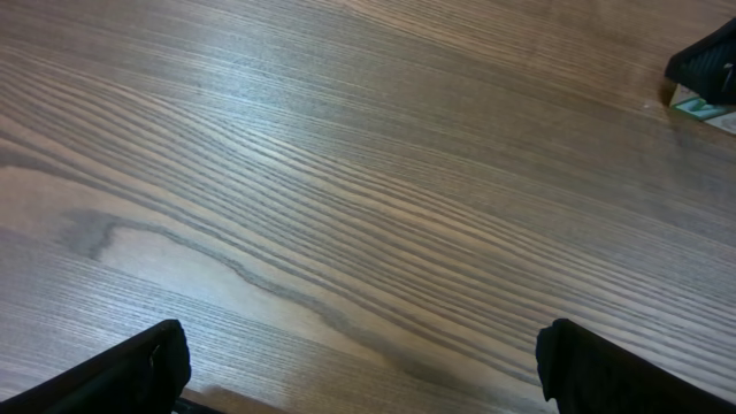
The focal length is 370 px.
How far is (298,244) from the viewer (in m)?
0.32

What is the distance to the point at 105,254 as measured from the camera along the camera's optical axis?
32.1 centimetres

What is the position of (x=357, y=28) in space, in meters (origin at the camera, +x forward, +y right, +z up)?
(0.319, -0.011, 0.154)

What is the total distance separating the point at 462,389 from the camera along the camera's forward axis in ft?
1.01

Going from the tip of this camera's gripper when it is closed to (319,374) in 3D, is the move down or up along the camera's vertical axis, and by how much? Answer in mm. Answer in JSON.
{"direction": "down", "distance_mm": 106}

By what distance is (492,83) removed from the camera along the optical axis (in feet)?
1.03

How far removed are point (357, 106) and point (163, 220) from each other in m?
0.19

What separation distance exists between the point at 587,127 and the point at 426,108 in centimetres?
13.6

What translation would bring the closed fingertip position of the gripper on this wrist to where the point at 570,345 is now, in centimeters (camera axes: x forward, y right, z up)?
(-0.8, 4.8, 0.1)

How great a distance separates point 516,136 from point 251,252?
0.24 meters

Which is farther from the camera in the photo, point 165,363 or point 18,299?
point 18,299

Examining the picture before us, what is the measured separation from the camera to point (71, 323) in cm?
32.2

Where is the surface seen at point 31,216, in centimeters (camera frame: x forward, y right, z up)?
(32.4, -29.7, -0.8)

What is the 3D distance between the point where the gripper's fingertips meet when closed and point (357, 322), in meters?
0.23

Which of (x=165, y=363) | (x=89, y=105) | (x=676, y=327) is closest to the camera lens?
(x=165, y=363)

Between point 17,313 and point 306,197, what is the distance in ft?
0.90

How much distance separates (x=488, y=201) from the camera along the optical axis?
0.31 metres

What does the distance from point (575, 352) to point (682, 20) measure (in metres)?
0.37

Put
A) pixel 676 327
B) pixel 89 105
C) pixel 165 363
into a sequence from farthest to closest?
1. pixel 89 105
2. pixel 676 327
3. pixel 165 363

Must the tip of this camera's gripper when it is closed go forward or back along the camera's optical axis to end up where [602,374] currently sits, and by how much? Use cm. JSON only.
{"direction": "back", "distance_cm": 2.0}

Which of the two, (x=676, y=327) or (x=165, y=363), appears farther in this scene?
(x=676, y=327)

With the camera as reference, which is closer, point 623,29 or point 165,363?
point 165,363

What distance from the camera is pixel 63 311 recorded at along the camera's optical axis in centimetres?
32.2

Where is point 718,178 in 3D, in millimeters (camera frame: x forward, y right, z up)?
(306, 288, 24)

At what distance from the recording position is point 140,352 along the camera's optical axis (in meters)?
0.08

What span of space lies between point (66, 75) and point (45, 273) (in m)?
0.17

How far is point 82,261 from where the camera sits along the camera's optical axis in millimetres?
322
